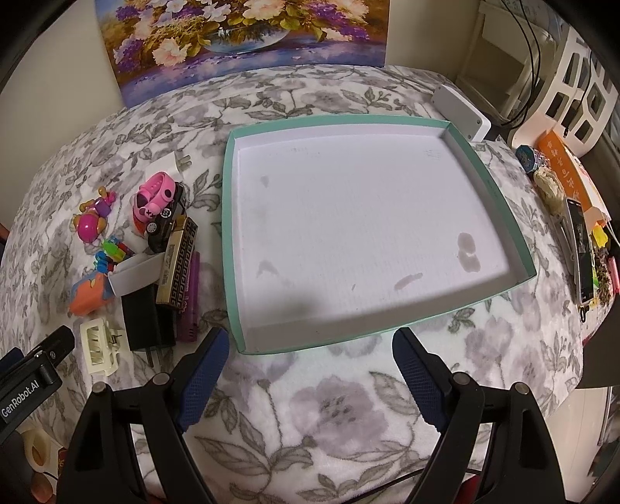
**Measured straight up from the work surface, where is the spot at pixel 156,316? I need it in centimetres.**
It's 2.5cm up.

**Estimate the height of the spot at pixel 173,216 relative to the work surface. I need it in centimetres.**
Its height is 2.2cm.

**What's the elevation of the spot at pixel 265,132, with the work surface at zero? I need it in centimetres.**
It's 1.9cm up.

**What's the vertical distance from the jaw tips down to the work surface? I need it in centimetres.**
The drop is 5.1cm.

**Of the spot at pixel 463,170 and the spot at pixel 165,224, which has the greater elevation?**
It's the spot at pixel 165,224.

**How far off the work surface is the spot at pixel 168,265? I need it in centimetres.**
It's 2.8cm up.

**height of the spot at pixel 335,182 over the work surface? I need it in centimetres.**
Its height is 0.0cm.

